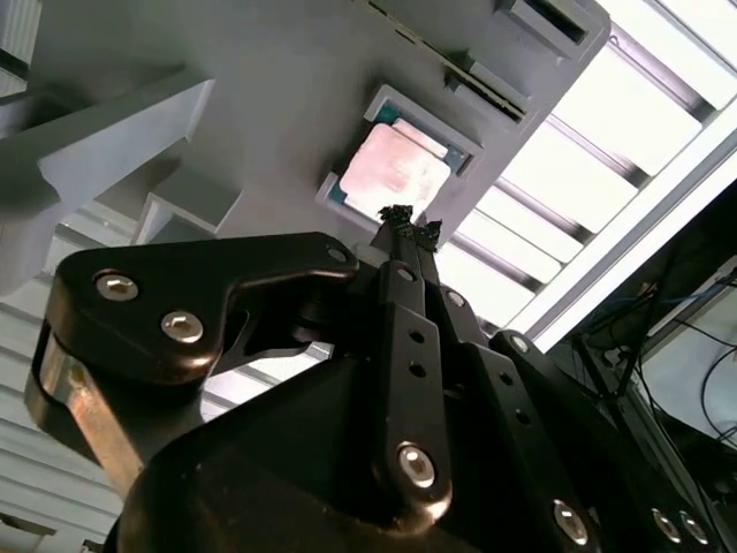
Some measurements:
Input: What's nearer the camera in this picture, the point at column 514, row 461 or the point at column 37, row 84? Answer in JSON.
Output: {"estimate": "point at column 514, row 461"}
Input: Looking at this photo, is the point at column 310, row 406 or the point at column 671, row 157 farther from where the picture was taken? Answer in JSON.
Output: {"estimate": "point at column 671, row 157"}
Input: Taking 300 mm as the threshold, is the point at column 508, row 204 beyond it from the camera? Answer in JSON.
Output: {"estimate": false}
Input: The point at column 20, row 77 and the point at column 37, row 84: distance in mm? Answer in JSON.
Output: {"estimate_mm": 13}
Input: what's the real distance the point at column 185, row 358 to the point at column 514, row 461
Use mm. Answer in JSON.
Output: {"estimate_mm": 54}
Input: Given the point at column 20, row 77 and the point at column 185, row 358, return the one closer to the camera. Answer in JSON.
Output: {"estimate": "point at column 185, row 358"}
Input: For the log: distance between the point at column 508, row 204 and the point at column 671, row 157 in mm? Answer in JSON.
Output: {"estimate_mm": 84}
